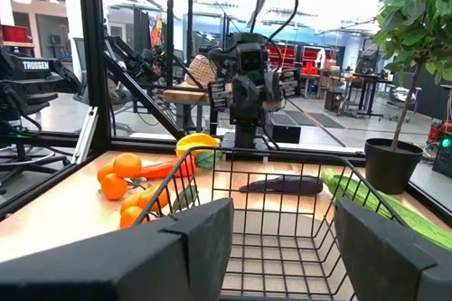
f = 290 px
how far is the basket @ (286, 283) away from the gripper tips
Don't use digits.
twenty-seven centimetres
